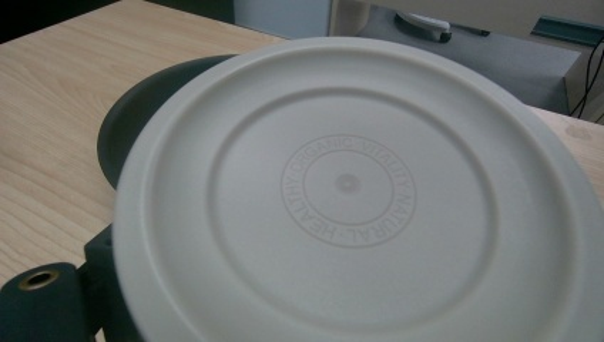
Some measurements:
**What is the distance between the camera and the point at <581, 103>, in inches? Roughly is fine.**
46

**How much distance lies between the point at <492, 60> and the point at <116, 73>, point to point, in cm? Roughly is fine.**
196

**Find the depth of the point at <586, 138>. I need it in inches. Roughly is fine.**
13

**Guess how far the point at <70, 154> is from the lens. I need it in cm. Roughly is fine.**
28

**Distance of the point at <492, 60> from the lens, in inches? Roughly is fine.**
69

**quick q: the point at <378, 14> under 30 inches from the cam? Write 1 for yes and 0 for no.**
0

